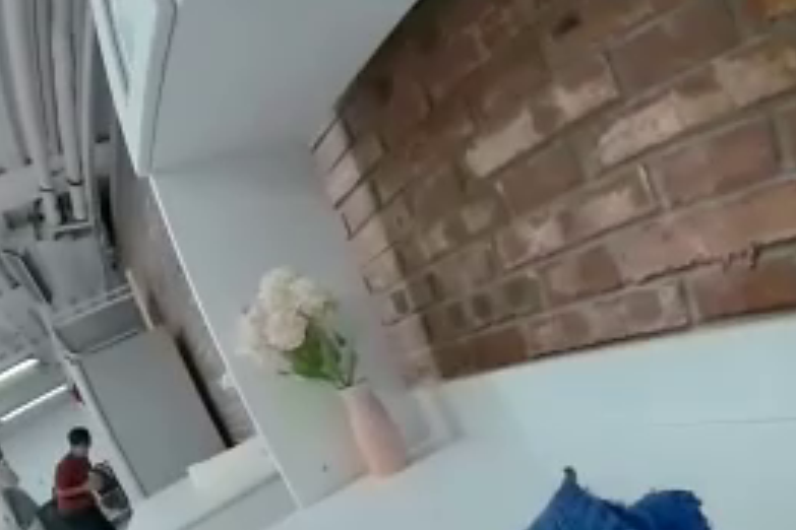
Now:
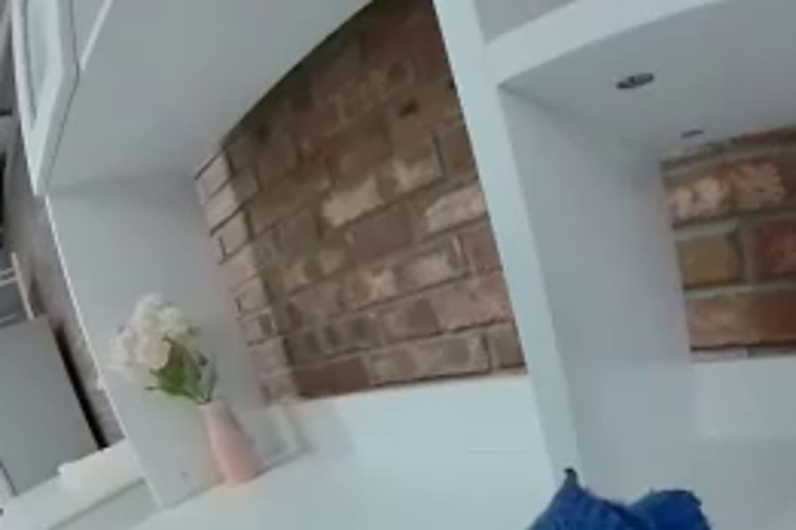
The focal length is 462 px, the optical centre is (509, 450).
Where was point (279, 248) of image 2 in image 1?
[413, 213]
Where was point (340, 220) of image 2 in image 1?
[487, 168]
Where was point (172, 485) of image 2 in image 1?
[311, 480]
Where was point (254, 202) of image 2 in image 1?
[380, 168]
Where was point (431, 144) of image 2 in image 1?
[601, 60]
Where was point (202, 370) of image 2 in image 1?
[341, 350]
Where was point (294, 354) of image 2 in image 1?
[435, 331]
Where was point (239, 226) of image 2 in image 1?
[364, 198]
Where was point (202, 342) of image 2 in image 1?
[339, 318]
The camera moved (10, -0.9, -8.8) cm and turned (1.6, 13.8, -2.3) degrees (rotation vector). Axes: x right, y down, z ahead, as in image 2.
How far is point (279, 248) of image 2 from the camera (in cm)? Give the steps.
Same point in image 1: (413, 213)
Lens distortion: too large to triangulate
Depth by eye ≈ 68.0 cm
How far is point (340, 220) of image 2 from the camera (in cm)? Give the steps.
Same point in image 1: (487, 168)
Lens distortion: too large to triangulate
Depth by eye ≈ 59.1 cm
